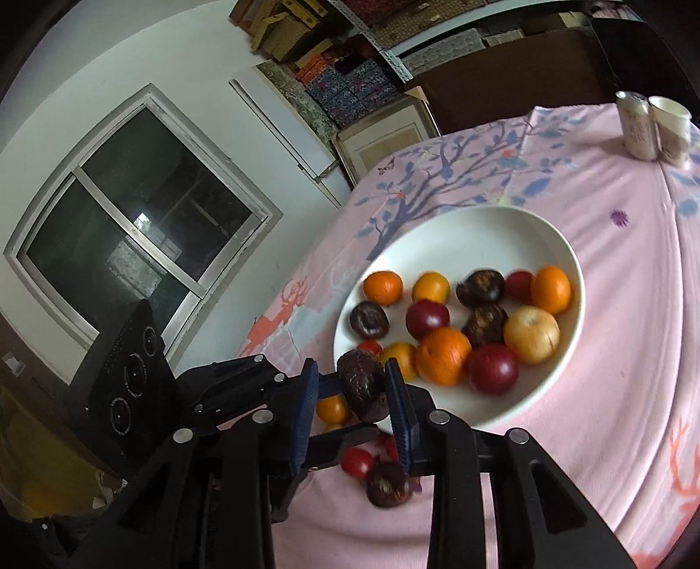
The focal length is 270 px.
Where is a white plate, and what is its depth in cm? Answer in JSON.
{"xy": [506, 240], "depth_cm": 24.7}
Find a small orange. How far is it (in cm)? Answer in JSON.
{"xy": [550, 287], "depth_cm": 15.8}
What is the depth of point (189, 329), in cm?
116.0
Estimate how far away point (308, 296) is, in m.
0.462
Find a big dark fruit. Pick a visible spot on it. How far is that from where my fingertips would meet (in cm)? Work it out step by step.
Where the fingertips would meet: pixel (354, 373), depth: about 12.9 cm
Big dark fruit: pixel (368, 317), depth: about 28.2 cm
Forward = object depth - fingertip depth = 28.2 - 12.9 = 15.3 cm
Right of the fingertips: about 1.6 cm
Down from the fingertips: about -1.7 cm
Straight-line distance = sqrt(forward^2 + right^2 + down^2) = sqrt(15.3^2 + 1.6^2 + (-1.7)^2) = 15.5 cm
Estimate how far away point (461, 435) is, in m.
0.068
